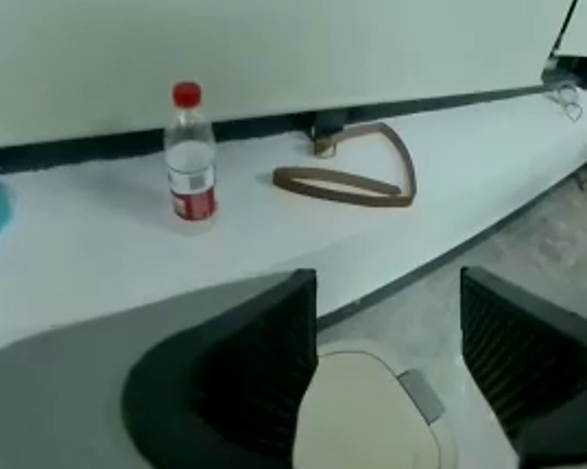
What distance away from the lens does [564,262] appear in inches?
37.51

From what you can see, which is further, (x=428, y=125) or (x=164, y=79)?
(x=428, y=125)

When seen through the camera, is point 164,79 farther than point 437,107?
No

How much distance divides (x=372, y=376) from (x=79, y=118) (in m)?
0.487

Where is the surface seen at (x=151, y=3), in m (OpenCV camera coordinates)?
(-0.190, -0.260, 0.332)

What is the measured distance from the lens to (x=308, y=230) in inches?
20.84

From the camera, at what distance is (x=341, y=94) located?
548mm

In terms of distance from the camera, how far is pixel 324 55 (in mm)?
475

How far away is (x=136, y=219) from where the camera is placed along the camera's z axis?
50.3 cm

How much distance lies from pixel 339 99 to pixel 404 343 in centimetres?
60.7

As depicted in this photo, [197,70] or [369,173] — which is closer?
[197,70]

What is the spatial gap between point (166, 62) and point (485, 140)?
0.766m

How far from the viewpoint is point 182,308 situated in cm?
8.2

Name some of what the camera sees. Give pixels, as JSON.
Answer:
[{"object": "lid", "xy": [367, 446]}]

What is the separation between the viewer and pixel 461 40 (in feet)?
1.805

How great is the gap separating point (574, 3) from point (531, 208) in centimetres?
81.5

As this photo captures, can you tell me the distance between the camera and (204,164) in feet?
1.343

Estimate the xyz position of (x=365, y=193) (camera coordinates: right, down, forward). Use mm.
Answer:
(125, -69, 573)
